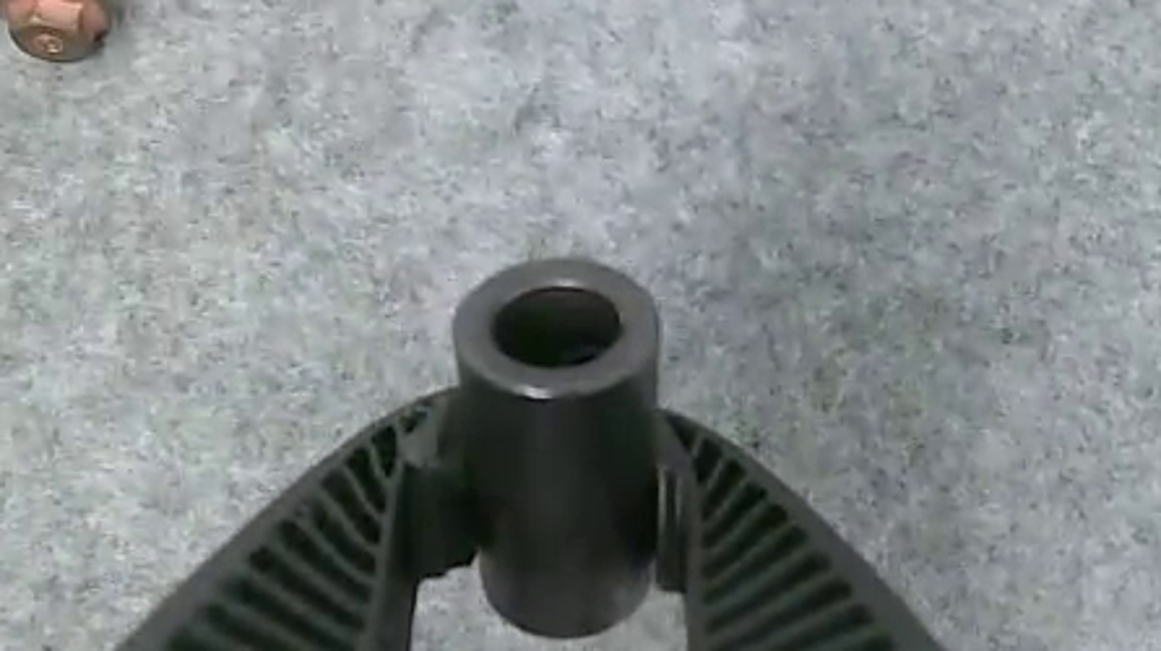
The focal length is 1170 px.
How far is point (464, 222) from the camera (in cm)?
24.1
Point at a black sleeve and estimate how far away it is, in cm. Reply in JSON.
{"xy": [558, 423], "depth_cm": 11.1}
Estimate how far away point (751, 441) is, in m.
0.230
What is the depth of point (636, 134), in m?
0.250
